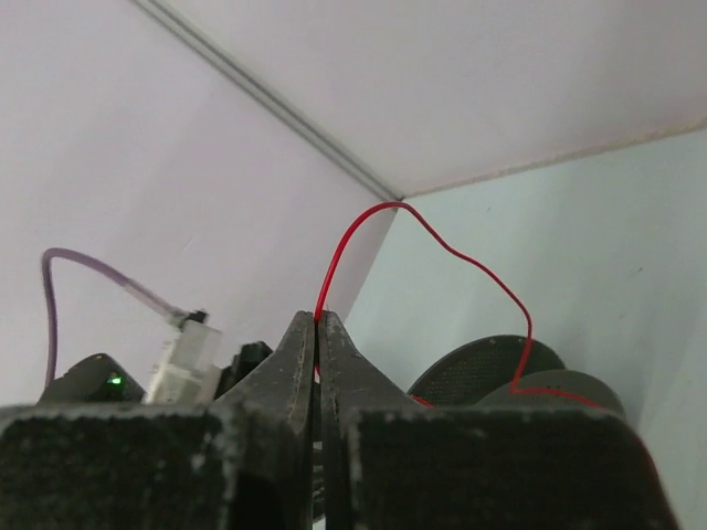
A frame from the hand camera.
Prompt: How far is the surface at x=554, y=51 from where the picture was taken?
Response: 0.595 m.

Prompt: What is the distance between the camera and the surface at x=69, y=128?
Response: 0.746 m.

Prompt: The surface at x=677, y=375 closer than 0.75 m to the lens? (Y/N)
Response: Y.

